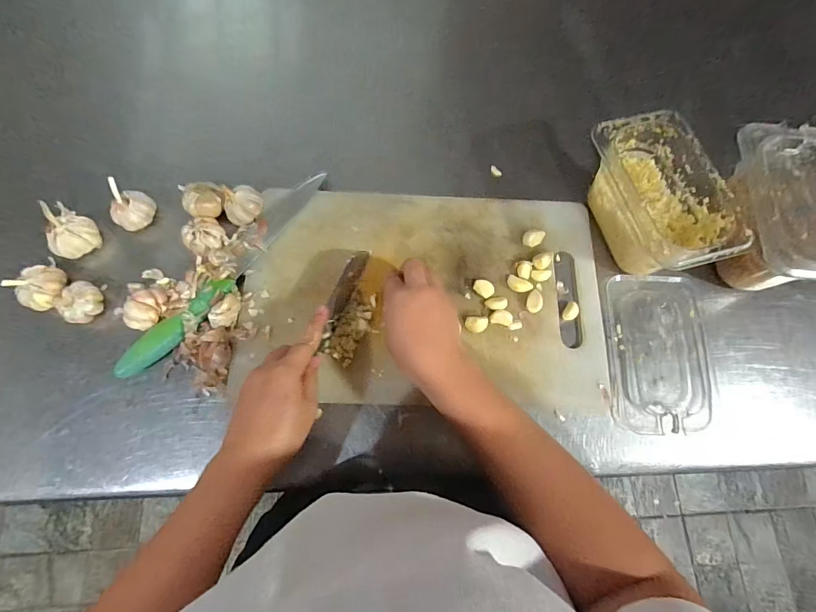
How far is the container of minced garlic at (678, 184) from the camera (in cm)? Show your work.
Edge pixels: (616, 118), (692, 268)
Actual span parallel to the image plane: about 18.4 cm
Span in the image = sqrt((692 - 616)^2 + (268 - 118)^2) = 168 px
Focal length: about 390 px
Depth = focal length * actual span / span in the image = 390 * 18.4 / 168 = 42.7 cm
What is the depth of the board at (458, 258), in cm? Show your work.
Edge pixels: (246, 289), (600, 306)
Actual span parallel to the image plane: about 39.7 cm
Span in the image = sqrt((600 - 246)^2 + (306 - 289)^2) = 354 px
Depth = focal length * actual span / span in the image = 390 * 39.7 / 354 = 43.7 cm
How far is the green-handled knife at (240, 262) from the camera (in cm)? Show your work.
Edge pixels: (321, 173), (123, 378)
Actual span parallel to the image plane: about 31.7 cm
Span in the image = sqrt((321 - 123)^2 + (378 - 173)^2) = 285 px
Depth = focal length * actual span / span in the image = 390 * 31.7 / 285 = 43.4 cm
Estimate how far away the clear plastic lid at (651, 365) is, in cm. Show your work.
Edge pixels: (651, 276), (664, 435)
Actual span parallel to the image plane: about 17.3 cm
Span in the image = sqrt((664 - 651)^2 + (435 - 276)^2) = 160 px
Depth = focal length * actual span / span in the image = 390 * 17.3 / 160 = 42.2 cm
